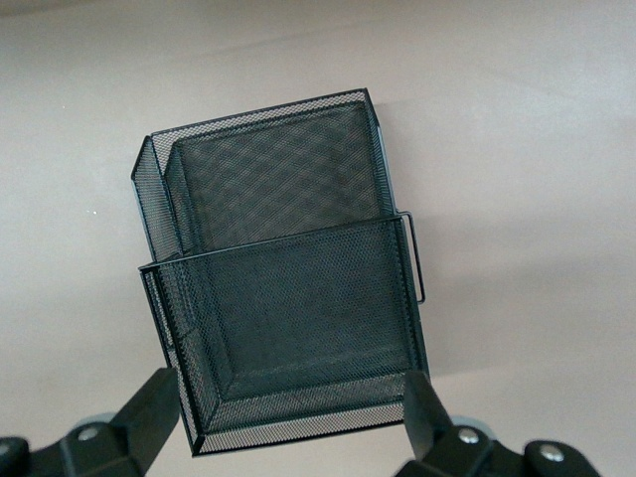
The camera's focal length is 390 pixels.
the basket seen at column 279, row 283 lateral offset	39 mm left.
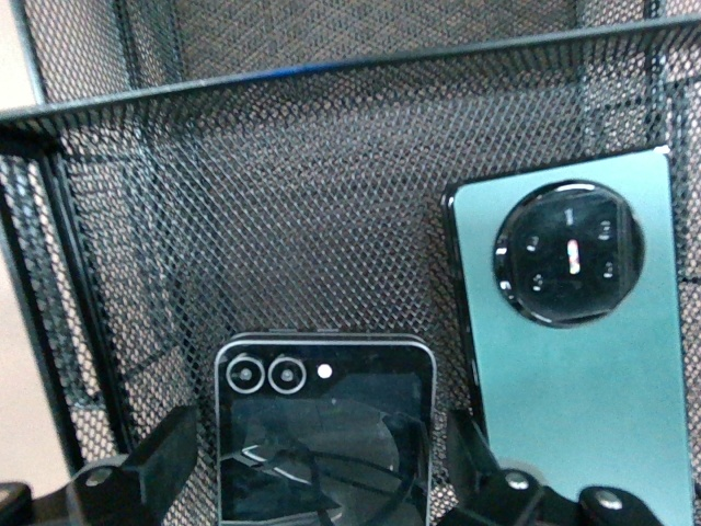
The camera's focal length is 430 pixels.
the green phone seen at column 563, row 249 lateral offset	77 mm right.
